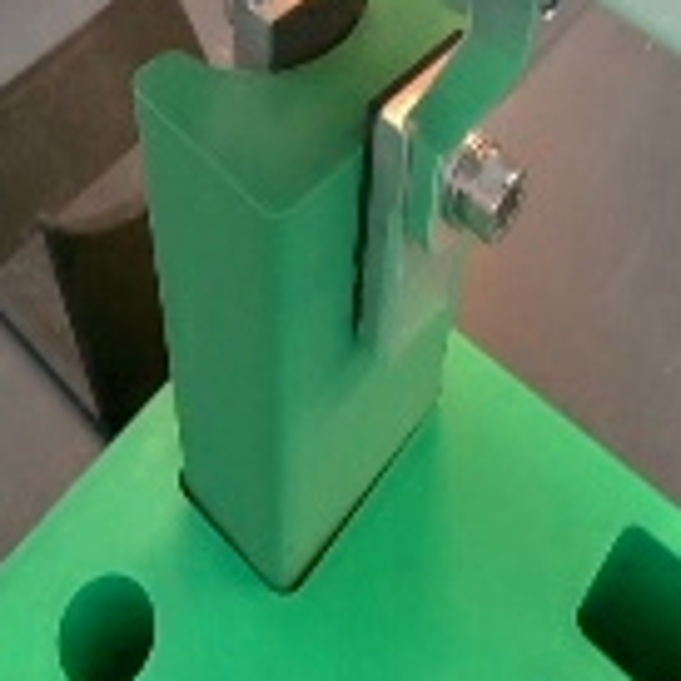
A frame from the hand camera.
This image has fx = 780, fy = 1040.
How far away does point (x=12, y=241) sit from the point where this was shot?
29.0 centimeters
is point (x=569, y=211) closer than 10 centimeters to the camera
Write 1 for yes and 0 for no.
0
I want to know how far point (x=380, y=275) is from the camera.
13.5 centimeters
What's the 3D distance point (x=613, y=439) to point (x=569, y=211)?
8.1 centimeters
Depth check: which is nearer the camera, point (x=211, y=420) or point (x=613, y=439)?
Point (x=211, y=420)
